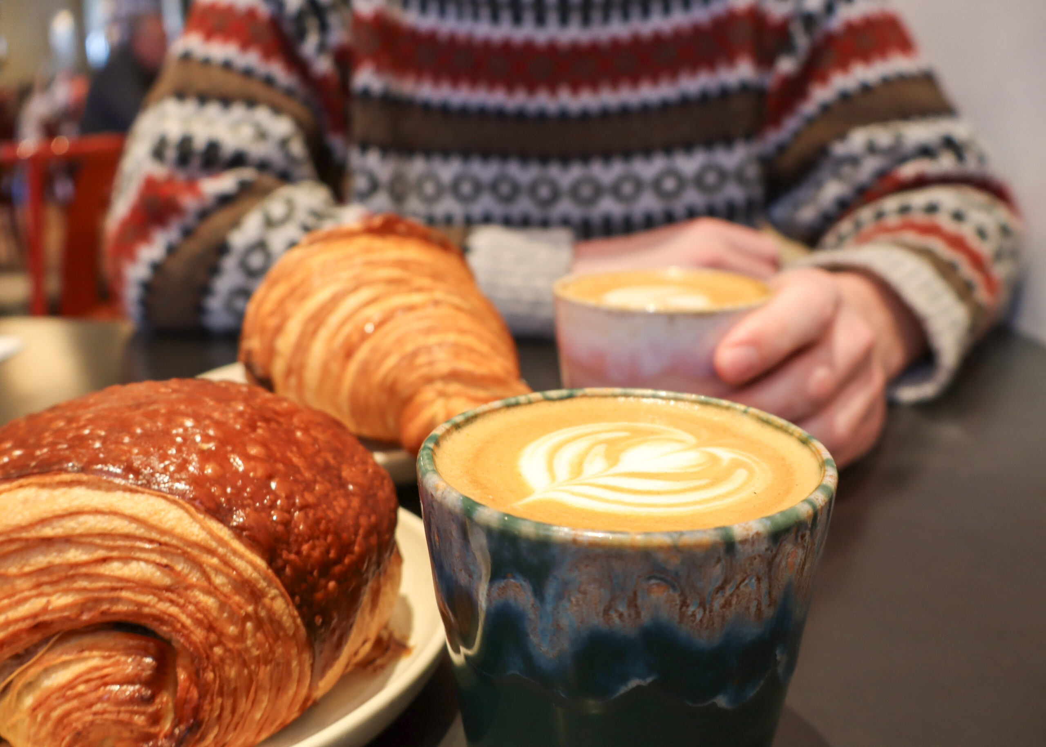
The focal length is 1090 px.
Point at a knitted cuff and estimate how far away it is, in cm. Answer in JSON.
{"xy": [921, 304], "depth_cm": 51.0}
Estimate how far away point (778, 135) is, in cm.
72.4
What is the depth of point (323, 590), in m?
0.286
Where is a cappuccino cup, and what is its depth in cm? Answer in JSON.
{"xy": [650, 325], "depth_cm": 38.9}
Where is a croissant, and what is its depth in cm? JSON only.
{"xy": [378, 331], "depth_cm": 41.3}
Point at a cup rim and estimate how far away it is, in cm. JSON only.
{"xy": [618, 535], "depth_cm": 23.5}
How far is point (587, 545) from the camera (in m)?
0.235
